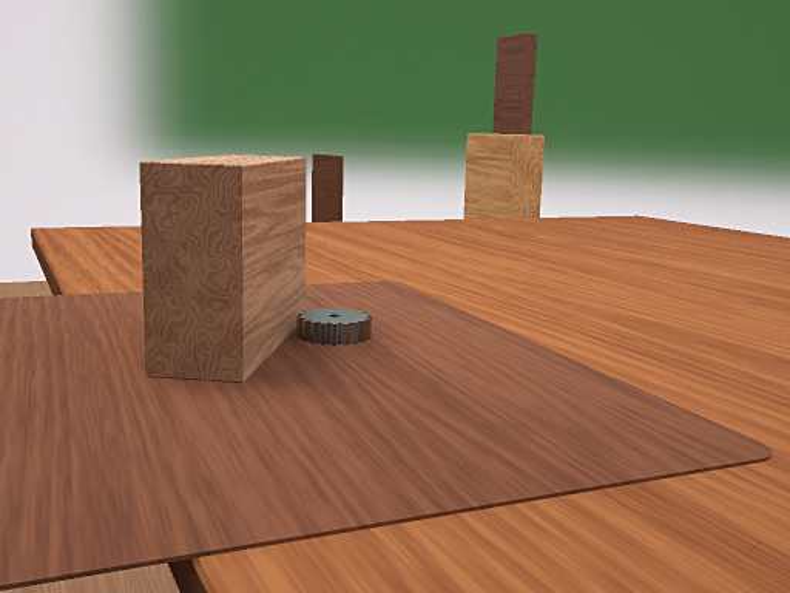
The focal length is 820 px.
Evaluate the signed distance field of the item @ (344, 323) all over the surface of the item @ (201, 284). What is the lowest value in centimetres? 0.5 cm
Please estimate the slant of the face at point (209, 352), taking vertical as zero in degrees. 0°
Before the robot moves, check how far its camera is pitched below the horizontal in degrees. 11°
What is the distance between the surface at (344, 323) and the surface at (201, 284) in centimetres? 12.9 cm
